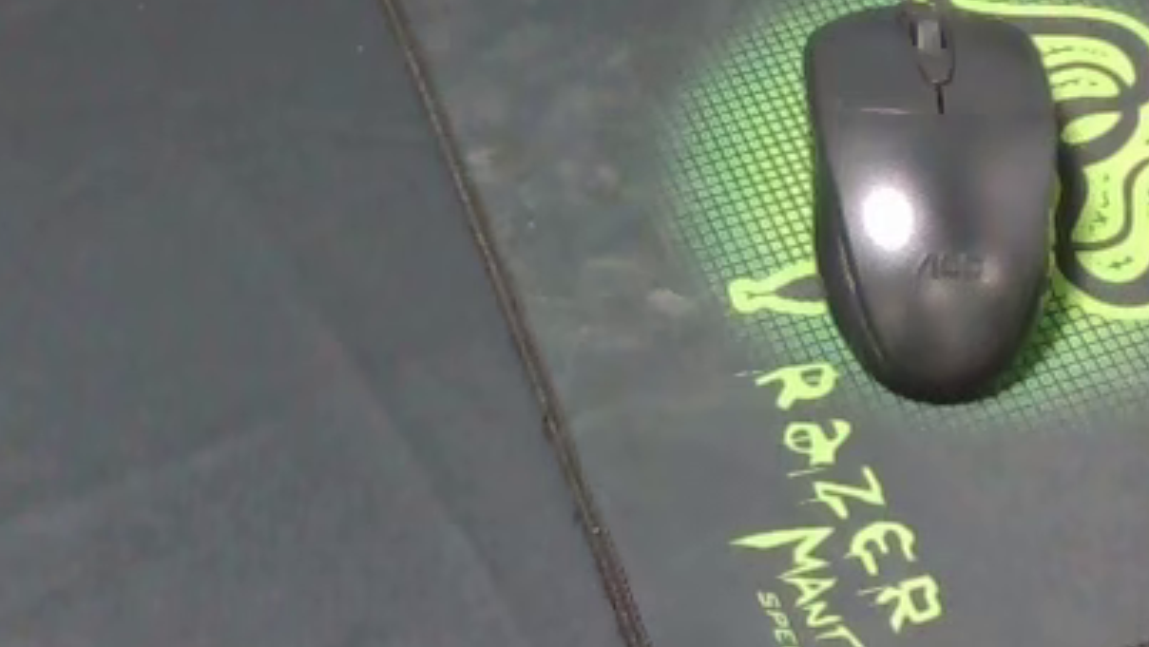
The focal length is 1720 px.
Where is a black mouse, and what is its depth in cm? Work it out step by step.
Location: (936, 132)
Opposite edges: (816, 209), (1055, 195)
Size in the image = sqrt((1055 - 816)**2 + (209 - 195)**2) = 239 px
Real size ~ 5.3 cm
Depth = focal length * real size / size in the image = 1720 * 5.3 / 239 = 38.1 cm
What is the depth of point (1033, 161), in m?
0.40
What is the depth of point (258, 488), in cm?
40.3
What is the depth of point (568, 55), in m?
0.47
